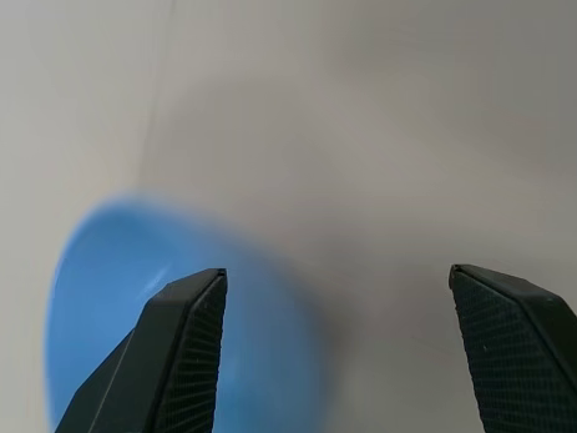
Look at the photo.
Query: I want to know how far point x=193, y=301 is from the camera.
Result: About 7.7cm.
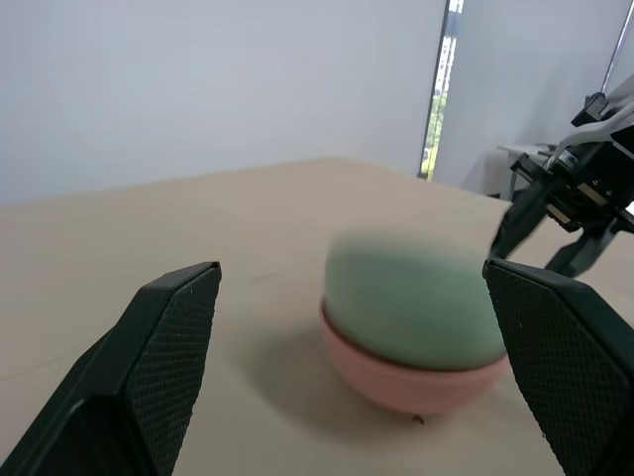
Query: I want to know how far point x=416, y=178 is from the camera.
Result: About 83.8cm.
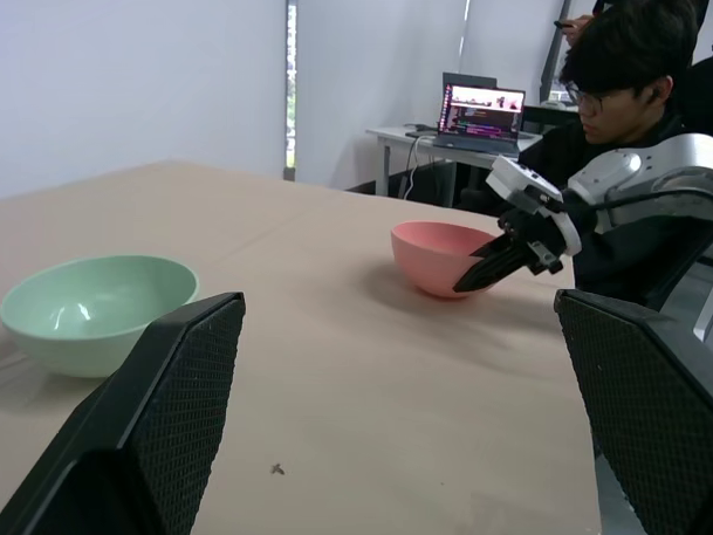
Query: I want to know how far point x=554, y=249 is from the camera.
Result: About 39.4cm.
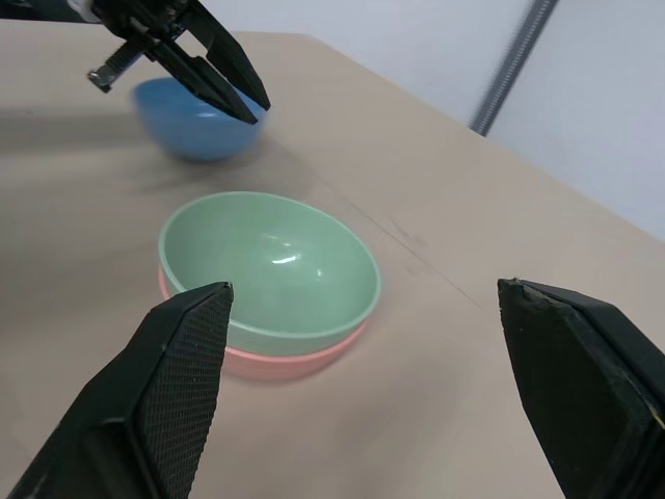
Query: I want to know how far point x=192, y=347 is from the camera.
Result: About 7.6cm.
